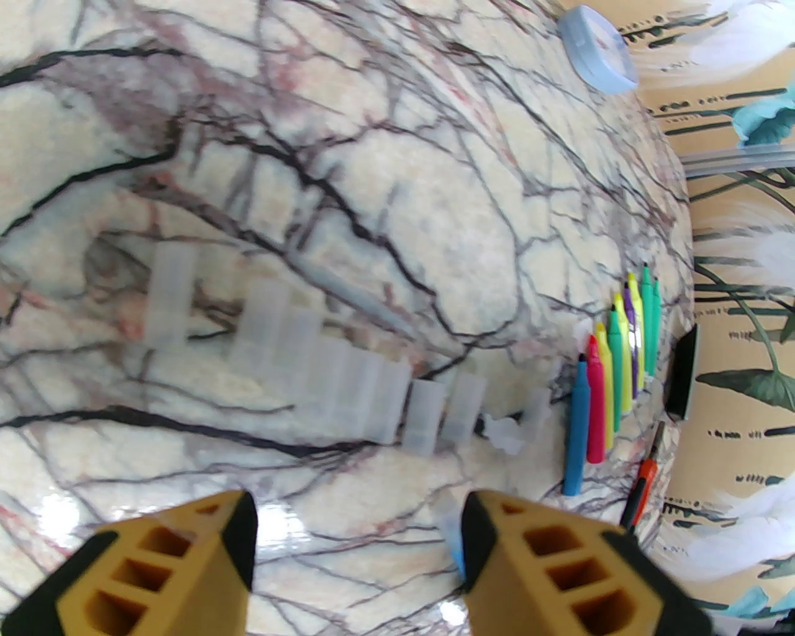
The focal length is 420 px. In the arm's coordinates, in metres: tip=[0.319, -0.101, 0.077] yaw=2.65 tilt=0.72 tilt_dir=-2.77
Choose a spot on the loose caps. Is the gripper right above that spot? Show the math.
Loose caps: pixel (348, 386)
Going straight down, the gripper lands at: (249, 431)
Offset right in the image ≈ 0.044 m
Offset up in the image ≈ 0.016 m
Image right, in the arm's axes = (cos(yaw), sin(yaw)) = (cos(2.65), sin(2.65)) = (-0.882, 0.472)
Image up, in the arm's axes = (-sin(yaw), cos(yaw)) = (-0.472, -0.882)
Move = offset right · image right + offset up · image up = 0.044 · (-0.882, 0.472) + 0.016 · (-0.472, -0.882) = (-0.046, 0.007) m
Target = tip + move = (0.319, -0.101) + (-0.046, 0.007) = (0.273, -0.094) m
Length of the move = √((-0.046)² + 0.007²) = 0.047 m
Lined up (within 0.02 m)? 0.047 ≥ 0.02, so no
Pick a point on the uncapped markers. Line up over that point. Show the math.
Uncapped markers: pixel (609, 373)
Going straight down, the gripper lands at: (249, 431)
Offset right in the image ≈ 0.283 m
Offset up in the image ≈ -0.001 m
Image right, in the arm's axes = (cos(yaw), sin(yaw)) = (cos(2.65), sin(2.65)) = (-0.882, 0.472)
Image up, in the arm's axes = (-sin(yaw), cos(yaw)) = (-0.472, -0.882)
Move = offset right · image right + offset up · image up = 0.283 · (-0.882, 0.472) + (-0.001) · (-0.472, -0.882) = (-0.249, 0.134) m
Target = tip + move = (0.319, -0.101) + (-0.249, 0.134) = (0.070, 0.033) m
Length of the move = √((-0.249)² + 0.134²) = 0.283 m
Already lined up (within 0.02 m)? 0.283 ≥ 0.02, so no
